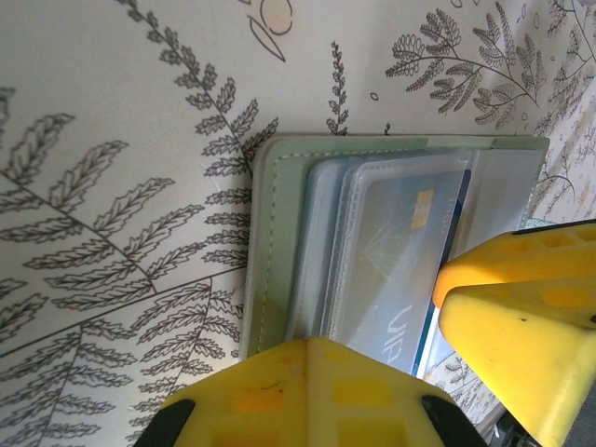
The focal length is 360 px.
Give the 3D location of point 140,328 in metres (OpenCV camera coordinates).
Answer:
(-0.031, 0.020, 0.069)

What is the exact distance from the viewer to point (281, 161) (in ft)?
0.243

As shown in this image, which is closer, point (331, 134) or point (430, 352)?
point (331, 134)

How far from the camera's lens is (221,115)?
0.066m

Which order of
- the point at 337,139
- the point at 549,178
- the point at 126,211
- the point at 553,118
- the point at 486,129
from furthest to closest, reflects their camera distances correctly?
the point at 549,178 > the point at 553,118 > the point at 486,129 > the point at 337,139 > the point at 126,211

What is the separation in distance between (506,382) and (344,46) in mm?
91

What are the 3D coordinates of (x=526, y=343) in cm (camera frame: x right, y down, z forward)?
(5.4, 2.9, 8.6)

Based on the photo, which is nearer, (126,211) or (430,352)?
(126,211)

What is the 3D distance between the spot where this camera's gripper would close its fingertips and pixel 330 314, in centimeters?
1.2

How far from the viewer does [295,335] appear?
0.297 feet

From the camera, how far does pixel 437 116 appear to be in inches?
4.37

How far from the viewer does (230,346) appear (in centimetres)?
8.6

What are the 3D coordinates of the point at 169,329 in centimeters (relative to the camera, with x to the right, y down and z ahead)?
(-2.7, 2.1, 7.3)

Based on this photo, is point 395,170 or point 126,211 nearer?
point 126,211

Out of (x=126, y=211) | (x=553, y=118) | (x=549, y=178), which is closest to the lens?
(x=126, y=211)

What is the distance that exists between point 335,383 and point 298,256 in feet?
0.094

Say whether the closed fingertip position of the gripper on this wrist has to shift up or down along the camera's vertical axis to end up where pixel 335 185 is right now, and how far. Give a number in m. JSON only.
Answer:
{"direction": "up", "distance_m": 0.043}

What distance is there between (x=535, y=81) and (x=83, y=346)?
0.181 metres

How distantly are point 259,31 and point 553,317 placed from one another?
0.290ft

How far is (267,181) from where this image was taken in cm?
7.3

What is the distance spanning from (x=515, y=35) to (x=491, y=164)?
0.150 ft

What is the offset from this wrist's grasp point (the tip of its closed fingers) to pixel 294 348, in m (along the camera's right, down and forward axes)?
(-0.003, -0.005, -0.010)

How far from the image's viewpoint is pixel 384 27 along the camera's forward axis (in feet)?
0.278

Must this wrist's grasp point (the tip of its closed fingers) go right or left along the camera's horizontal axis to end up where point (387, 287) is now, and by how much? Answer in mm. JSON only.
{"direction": "right", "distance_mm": 24}

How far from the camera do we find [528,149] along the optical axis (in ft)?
0.501

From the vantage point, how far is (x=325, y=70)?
3.07 inches

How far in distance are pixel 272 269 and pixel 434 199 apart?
57 mm
